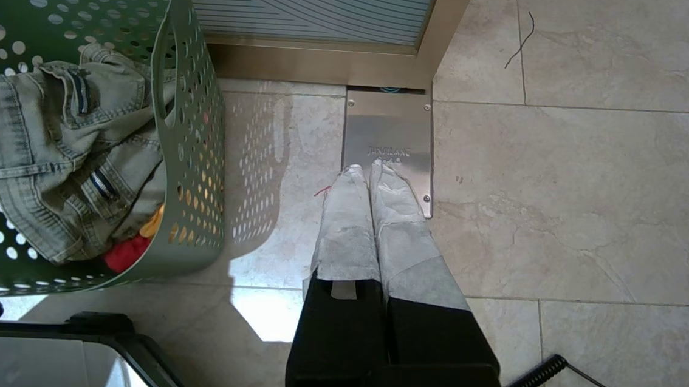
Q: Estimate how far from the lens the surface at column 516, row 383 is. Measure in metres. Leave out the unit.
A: 0.602
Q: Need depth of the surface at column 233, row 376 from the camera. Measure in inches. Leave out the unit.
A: 23.6
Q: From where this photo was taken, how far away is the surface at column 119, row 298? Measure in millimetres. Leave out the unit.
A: 615
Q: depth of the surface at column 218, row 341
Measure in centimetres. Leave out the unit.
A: 60.9
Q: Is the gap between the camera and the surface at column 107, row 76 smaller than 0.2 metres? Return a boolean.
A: false
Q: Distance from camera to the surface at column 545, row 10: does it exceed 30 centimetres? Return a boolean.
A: true
